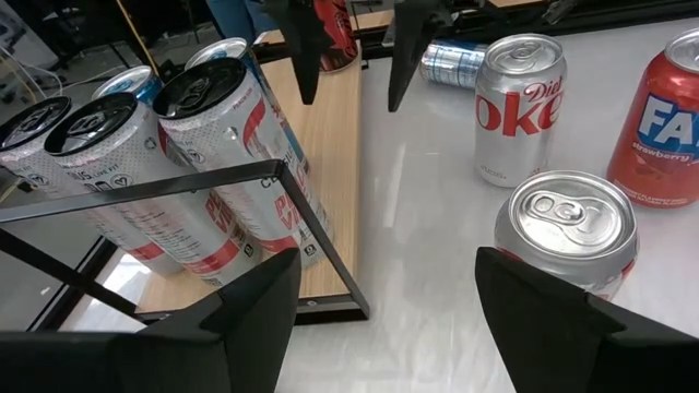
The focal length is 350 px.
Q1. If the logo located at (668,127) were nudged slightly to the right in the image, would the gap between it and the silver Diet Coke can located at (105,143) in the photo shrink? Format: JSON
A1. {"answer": "no"}

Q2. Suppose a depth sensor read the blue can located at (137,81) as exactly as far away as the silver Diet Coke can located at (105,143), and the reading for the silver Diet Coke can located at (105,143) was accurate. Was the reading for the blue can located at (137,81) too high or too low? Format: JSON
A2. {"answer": "too low"}

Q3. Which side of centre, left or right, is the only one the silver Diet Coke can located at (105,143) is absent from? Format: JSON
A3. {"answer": "right"}

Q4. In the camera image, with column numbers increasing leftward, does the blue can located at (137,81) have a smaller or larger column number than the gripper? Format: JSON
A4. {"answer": "larger"}

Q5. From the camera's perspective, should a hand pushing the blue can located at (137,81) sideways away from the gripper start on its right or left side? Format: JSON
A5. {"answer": "right"}

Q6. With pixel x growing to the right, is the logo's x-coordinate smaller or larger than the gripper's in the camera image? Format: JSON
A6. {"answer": "larger"}

